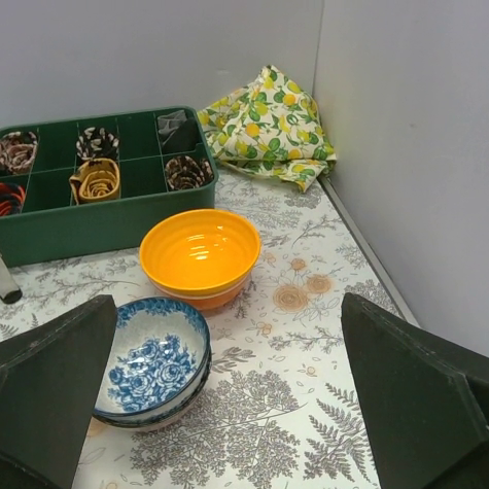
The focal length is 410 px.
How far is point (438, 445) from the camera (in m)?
0.079
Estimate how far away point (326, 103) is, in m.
0.663
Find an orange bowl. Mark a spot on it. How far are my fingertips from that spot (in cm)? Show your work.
Where the fingertips would meet: at (227, 303), depth ≈ 14.9 cm
Orange bowl: at (197, 252), depth ≈ 45.9 cm
Ahead = object depth - fingertip depth = 45.9 - 14.9 = 31.0 cm
Right of the fingertips ≈ -3.7 cm
Down from the fingertips ≈ -1.8 cm
Distance = √(ahead² + right² + down²) = √(31.0² + (-3.7)² + (-1.8)²) = 31.3 cm
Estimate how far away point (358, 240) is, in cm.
55.6
